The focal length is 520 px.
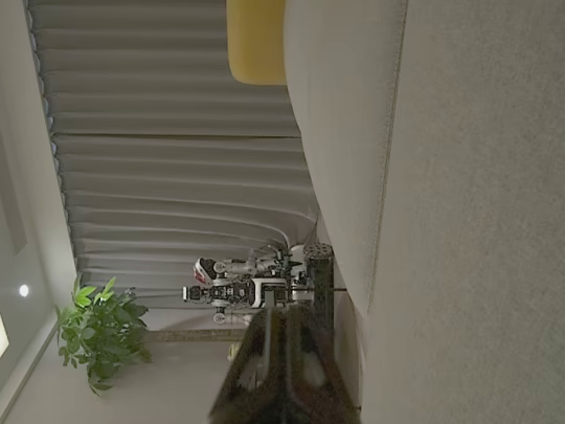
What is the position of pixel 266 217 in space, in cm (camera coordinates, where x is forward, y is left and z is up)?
(446.2, 14.1, -5.1)

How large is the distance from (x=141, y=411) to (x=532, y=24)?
12.193 ft

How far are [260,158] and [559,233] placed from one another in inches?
160.68

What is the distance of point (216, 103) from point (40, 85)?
1272 millimetres

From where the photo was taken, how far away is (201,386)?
3.72 metres

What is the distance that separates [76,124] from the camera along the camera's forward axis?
4.10m

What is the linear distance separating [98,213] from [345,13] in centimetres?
389.4

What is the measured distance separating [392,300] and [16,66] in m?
4.03

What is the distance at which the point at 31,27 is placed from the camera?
12.400 ft

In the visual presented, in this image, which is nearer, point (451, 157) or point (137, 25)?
point (451, 157)

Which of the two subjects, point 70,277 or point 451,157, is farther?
point 70,277

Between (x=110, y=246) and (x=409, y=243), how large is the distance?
4.44 metres

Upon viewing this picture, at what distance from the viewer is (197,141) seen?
4.19 metres

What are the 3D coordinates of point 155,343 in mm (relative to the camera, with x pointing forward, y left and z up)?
(4063, 1029, -1064)

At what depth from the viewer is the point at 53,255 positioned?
4291mm

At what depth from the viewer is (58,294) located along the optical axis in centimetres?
444.2

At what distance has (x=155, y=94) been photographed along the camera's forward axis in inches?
159.24

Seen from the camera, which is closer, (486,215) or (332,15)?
(486,215)

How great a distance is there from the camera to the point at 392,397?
423 millimetres

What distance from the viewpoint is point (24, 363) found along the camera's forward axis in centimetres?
386.1

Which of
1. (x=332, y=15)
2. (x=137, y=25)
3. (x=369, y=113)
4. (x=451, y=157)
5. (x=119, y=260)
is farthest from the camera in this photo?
(x=119, y=260)

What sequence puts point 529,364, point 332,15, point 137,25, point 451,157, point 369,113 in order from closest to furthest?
point 529,364, point 451,157, point 369,113, point 332,15, point 137,25

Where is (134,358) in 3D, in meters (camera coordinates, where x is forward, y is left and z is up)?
(3.959, 1.173, -1.157)
